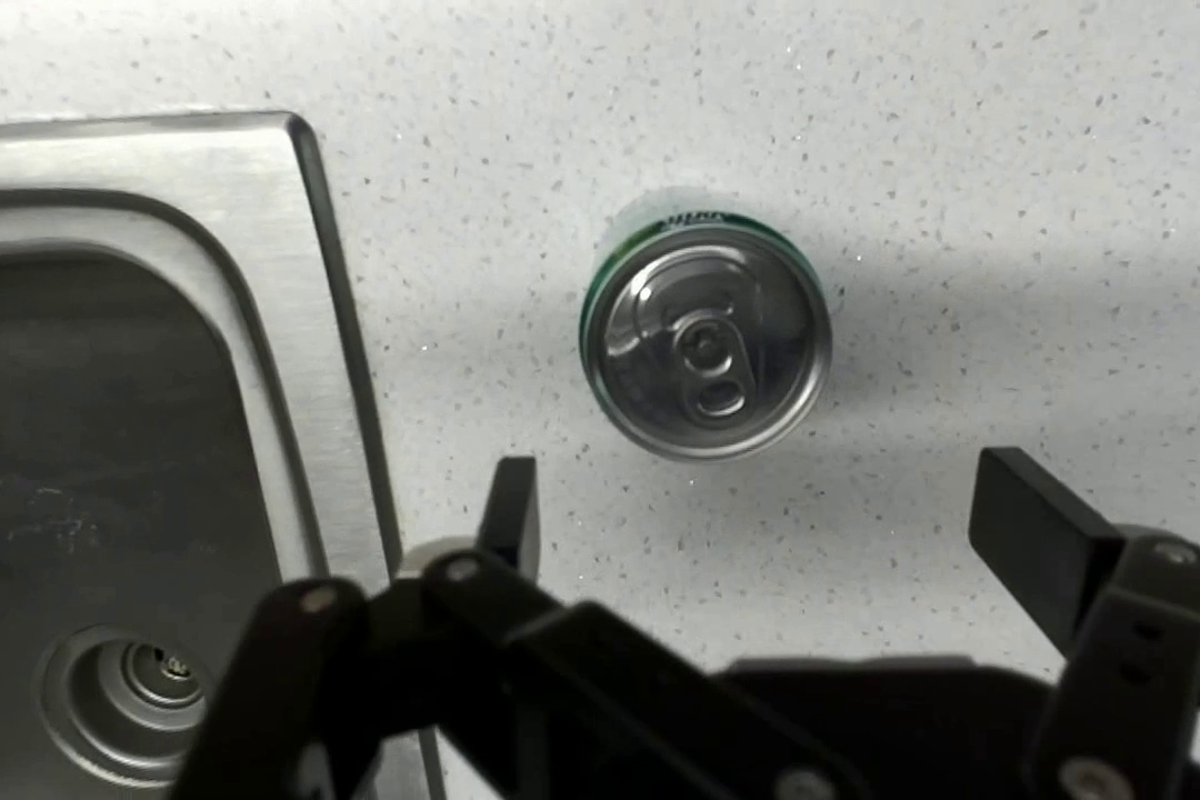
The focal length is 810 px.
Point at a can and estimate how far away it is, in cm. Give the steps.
Pixel: (707, 329)
Opposite edges: (586, 295), (828, 371)
Size in pixels = sqrt((828 - 586)^2 + (371 - 295)^2) = 254 px
Physical size ≈ 8.0 cm
Depth = focal length * physical size / size in pixels = 810 * 8.0 / 254 = 25.5 cm
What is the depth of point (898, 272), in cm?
28.3
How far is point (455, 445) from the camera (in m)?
0.305
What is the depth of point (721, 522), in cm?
31.4
